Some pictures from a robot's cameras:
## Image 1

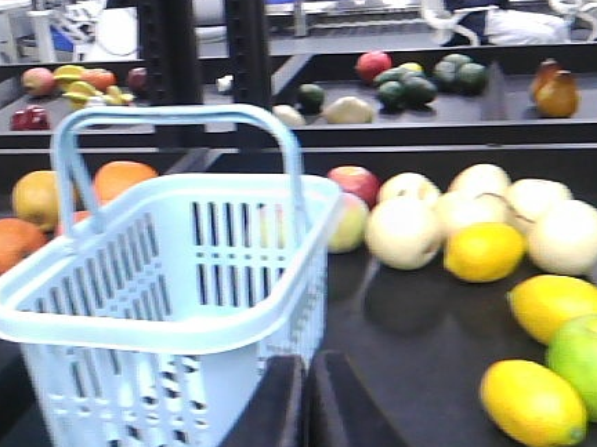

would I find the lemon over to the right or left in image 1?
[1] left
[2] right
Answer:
[2]
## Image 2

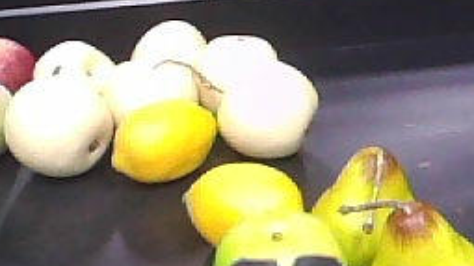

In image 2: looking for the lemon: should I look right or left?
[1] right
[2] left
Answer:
[2]
